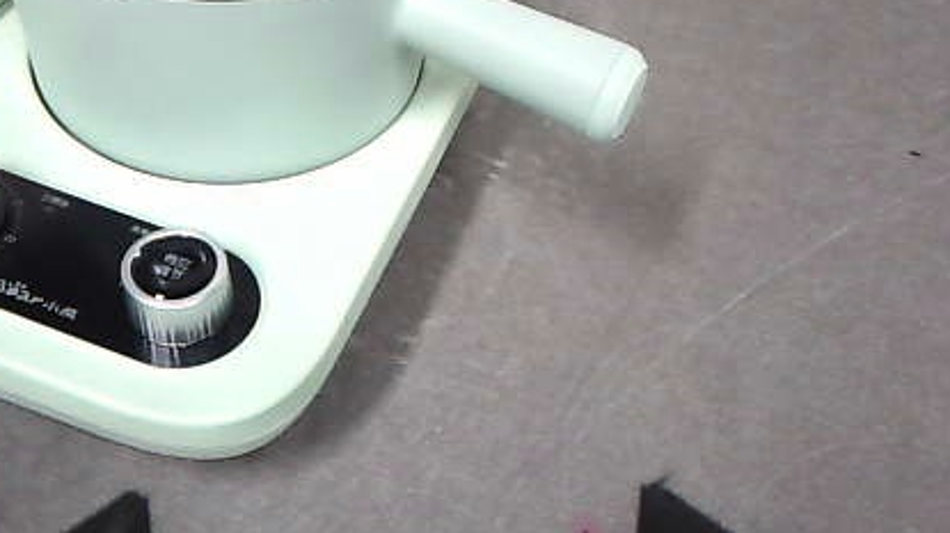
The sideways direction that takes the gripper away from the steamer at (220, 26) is right.
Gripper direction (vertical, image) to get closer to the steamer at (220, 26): up.
